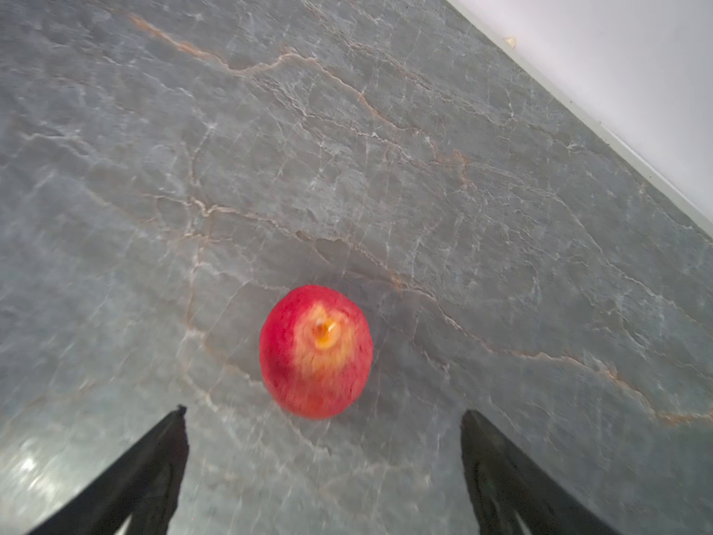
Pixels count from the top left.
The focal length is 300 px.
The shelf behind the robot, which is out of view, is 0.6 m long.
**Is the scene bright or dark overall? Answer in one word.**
Bright

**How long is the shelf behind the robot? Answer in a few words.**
0.6 m long

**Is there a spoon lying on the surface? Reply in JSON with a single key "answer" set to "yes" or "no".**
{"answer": "no"}

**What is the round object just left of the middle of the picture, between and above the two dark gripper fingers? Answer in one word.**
Apple

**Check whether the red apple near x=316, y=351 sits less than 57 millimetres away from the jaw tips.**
yes

